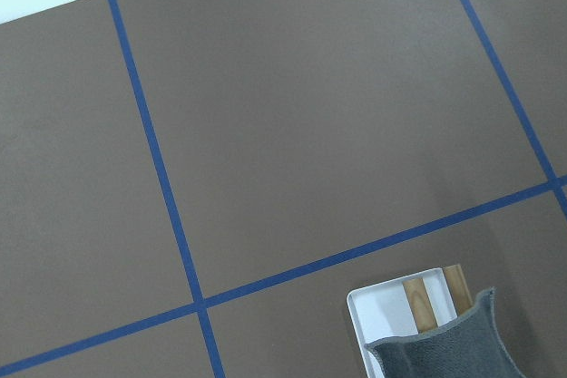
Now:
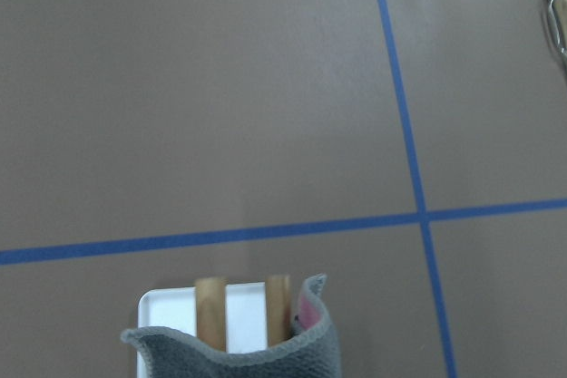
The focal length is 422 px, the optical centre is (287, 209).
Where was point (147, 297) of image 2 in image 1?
[350, 295]
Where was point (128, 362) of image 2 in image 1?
[350, 342]
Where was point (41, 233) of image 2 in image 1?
[270, 266]
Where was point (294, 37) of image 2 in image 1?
[404, 67]
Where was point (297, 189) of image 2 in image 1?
[439, 190]
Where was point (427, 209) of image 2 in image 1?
[557, 177]
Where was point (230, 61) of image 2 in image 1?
[361, 104]
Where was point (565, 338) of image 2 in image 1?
out of view
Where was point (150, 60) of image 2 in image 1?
[304, 124]
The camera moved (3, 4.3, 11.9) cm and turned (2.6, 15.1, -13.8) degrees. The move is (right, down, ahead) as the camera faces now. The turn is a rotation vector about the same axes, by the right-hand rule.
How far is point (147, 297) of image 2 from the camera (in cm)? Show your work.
Same point in image 1: (350, 295)
Lens distortion: small
With the camera's turn undone = (350, 295) rotated by (-2.6, -15.1, 13.8) degrees = (214, 315)
Parallax in x = 214 − 147 = 67 px
Pixels from centre = 214 − 287 = -73 px
Depth = (focal length × move right − pixels from centre × move ahead) ÷ parallax = (422 × 3 − (-73) × 11.9) ÷ 67 = (1266 − (-868.7)) ÷ 67 = 2134.7 ÷ 67 = 31.9 cm
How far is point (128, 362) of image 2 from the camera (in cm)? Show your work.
Same point in image 1: (350, 342)
Lens distortion: small
With the camera's turn undone = (350, 342) rotated by (-2.6, -15.1, 13.8) degrees = (203, 362)
Parallax in x = 203 − 128 = 75 px
Pixels from centre = 203 − 287 = -84 px
Depth = (focal length × move right − pixels from centre × move ahead) ÷ parallax = (422 × 3 − (-84) × 11.9) ÷ 75 = (1266 − (-999.6)) ÷ 75 = 2265.6 ÷ 75 = 30.2 cm
